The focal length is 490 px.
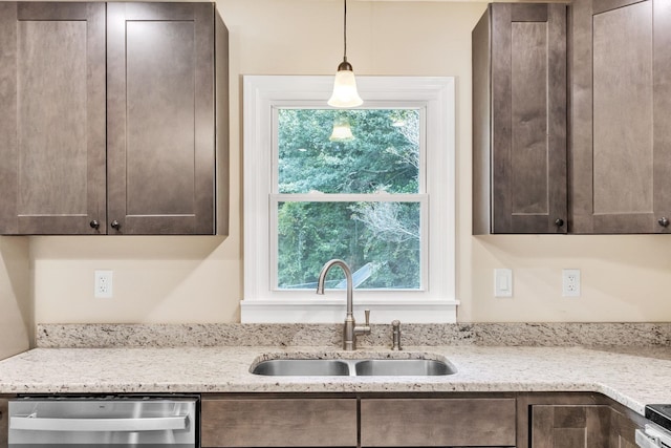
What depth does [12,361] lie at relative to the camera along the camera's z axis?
75.8 inches

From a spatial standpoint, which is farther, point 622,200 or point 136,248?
point 136,248

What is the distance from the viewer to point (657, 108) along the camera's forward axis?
1788 mm

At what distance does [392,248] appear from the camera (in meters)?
2.29

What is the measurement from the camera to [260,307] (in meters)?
2.19

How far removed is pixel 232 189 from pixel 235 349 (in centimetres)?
71

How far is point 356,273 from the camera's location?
2273mm

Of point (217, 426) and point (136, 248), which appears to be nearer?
point (217, 426)

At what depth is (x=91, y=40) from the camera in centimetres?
192

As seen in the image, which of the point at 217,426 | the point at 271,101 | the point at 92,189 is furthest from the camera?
the point at 271,101

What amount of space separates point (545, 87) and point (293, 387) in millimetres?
1498

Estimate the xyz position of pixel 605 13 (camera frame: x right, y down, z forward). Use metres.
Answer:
(1.04, -0.81, 1.89)

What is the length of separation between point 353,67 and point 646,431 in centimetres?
174

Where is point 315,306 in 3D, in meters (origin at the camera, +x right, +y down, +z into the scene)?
(-0.09, 0.37, 2.20)

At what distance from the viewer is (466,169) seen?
2.24 meters

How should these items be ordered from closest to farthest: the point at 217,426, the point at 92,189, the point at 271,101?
the point at 217,426
the point at 92,189
the point at 271,101

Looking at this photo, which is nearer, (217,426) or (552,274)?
(217,426)

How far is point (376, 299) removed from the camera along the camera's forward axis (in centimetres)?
223

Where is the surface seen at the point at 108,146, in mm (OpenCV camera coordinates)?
(-885, -303, 1914)

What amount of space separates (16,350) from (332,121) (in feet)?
5.51

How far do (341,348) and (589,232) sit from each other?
1.12 metres

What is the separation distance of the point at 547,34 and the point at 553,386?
1.35 metres

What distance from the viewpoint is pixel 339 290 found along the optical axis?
7.42 feet
